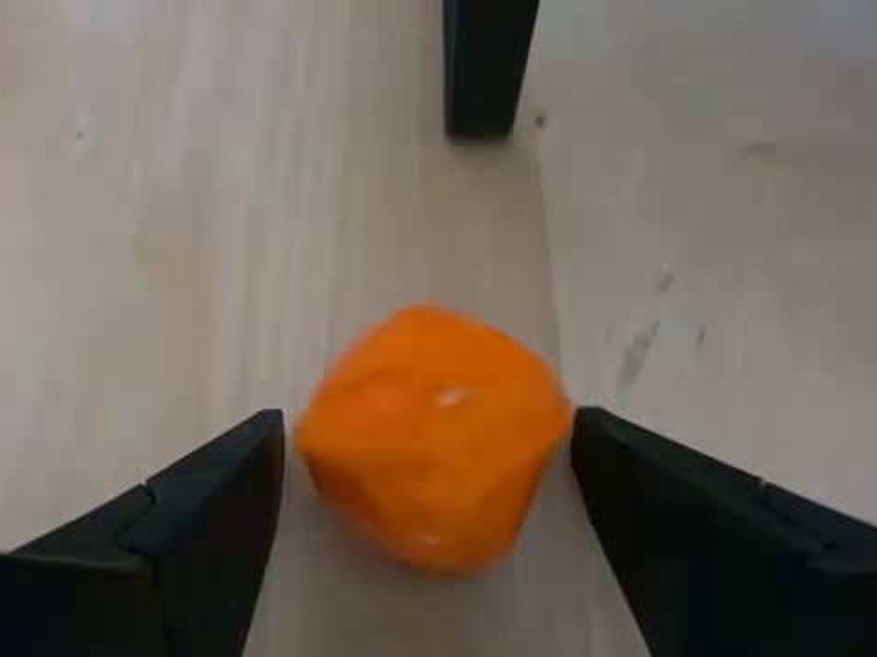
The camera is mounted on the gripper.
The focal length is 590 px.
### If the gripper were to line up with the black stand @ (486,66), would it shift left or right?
right

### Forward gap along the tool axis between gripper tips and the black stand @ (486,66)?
about 4.0 centimetres

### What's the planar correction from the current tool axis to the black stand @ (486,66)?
right: 1.4 centimetres, up: 6.5 centimetres

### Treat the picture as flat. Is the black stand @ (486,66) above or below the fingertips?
above

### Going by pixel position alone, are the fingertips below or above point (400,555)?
above

